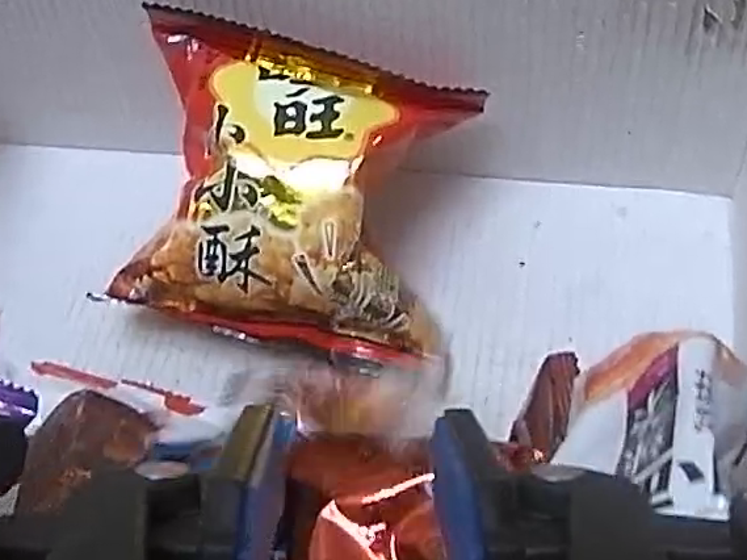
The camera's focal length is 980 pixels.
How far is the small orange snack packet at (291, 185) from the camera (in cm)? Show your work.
True size ~ 8.4 cm
Edges: (263, 340), (316, 50)
Size in pixels = sqrt((316 - 263)**2 + (340 - 50)**2) = 295 px
Distance = focal length * true size / size in pixels = 980 * 8.4 / 295 = 27.9 cm
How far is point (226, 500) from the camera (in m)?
0.099
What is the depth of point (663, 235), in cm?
30.2
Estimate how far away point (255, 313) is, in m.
0.274
